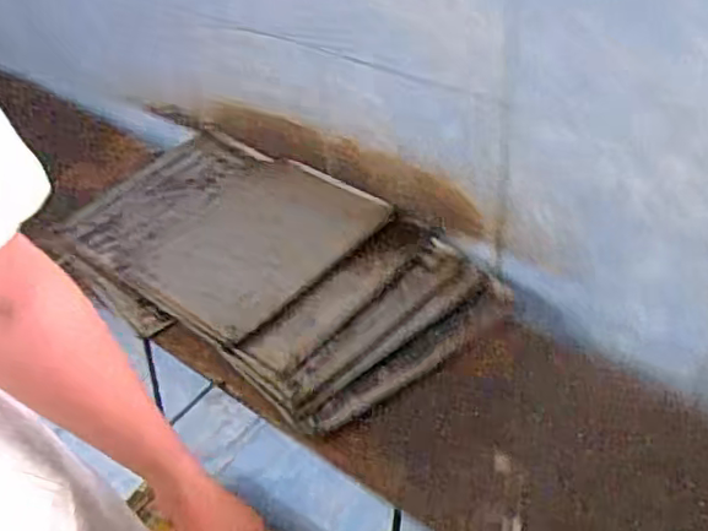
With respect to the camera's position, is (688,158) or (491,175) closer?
(688,158)

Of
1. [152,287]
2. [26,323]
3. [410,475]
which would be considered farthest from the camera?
[152,287]

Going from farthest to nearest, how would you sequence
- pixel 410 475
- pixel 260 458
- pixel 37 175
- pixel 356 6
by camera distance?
pixel 260 458
pixel 356 6
pixel 410 475
pixel 37 175

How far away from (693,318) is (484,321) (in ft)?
1.134

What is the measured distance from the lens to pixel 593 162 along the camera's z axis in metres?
1.247

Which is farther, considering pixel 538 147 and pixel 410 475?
pixel 538 147

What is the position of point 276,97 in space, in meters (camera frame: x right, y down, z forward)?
(-0.159, -0.345, 1.540)

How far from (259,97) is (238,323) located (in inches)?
19.83

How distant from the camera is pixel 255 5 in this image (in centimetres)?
139.3

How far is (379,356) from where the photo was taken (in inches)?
49.75

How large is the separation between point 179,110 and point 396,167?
59.1cm

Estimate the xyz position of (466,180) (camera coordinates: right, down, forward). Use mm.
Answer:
(213, -160, 1415)

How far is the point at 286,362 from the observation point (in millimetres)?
1261

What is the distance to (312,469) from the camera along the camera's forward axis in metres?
1.655

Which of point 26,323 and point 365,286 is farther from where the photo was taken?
point 365,286

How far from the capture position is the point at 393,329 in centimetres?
128.5

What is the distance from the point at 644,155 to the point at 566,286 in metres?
0.306

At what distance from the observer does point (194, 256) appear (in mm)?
1482

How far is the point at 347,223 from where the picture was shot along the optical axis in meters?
1.518

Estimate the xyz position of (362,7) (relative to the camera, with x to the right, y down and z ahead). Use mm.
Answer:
(15, -436, 1268)

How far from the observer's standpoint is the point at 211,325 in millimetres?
1336

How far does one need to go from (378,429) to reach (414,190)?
1.722ft

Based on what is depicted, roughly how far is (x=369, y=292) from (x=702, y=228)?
566 mm
